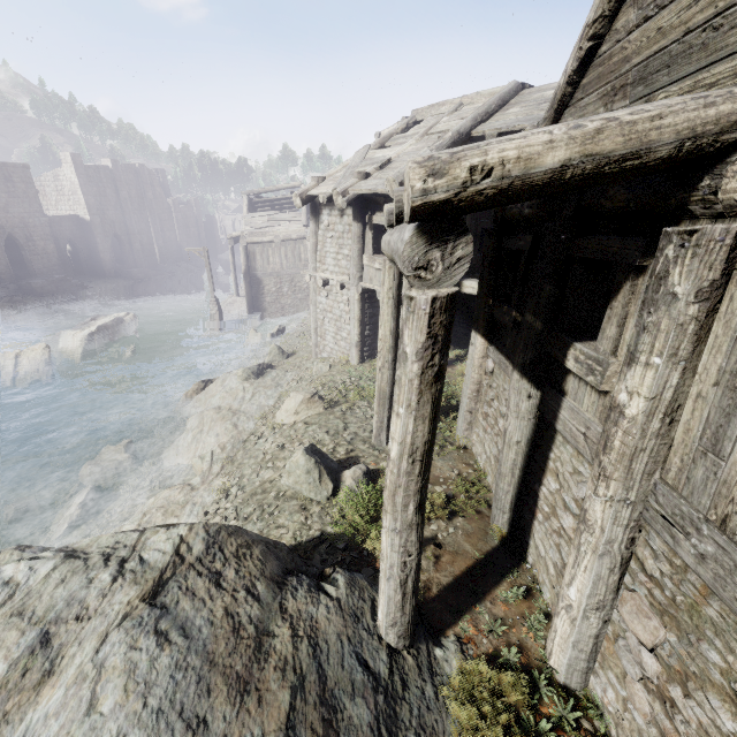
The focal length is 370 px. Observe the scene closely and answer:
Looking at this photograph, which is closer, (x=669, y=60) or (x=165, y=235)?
(x=669, y=60)

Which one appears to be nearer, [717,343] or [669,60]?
[717,343]

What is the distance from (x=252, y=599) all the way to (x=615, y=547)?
3.60 m

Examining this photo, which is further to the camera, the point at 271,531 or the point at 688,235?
the point at 271,531

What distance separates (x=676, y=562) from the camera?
2.93 m

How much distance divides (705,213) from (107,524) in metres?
11.5

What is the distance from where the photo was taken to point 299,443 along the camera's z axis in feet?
29.3

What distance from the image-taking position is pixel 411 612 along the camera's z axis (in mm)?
3955

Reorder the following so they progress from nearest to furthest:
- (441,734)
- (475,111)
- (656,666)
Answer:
1. (656,666)
2. (441,734)
3. (475,111)

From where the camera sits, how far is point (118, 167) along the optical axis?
43.4m

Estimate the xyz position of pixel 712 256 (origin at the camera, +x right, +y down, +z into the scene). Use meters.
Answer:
(2.37, -0.78, 2.54)

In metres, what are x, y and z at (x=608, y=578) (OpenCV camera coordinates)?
(2.29, 2.00, 3.51)

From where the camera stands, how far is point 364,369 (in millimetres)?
13203

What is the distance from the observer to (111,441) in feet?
41.7

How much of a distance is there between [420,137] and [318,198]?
13.2ft

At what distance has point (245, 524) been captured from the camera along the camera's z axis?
6941 millimetres

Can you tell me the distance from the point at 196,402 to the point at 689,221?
46.5 ft

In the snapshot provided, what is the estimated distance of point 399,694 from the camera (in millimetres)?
3713

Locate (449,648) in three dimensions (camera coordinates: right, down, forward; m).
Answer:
(0.96, 3.31, 4.36)

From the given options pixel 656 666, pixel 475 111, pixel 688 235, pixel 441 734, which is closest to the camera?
pixel 688 235

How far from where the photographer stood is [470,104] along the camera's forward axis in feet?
42.0

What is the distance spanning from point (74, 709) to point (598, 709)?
15.5 feet

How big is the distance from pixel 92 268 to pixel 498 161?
2083 inches
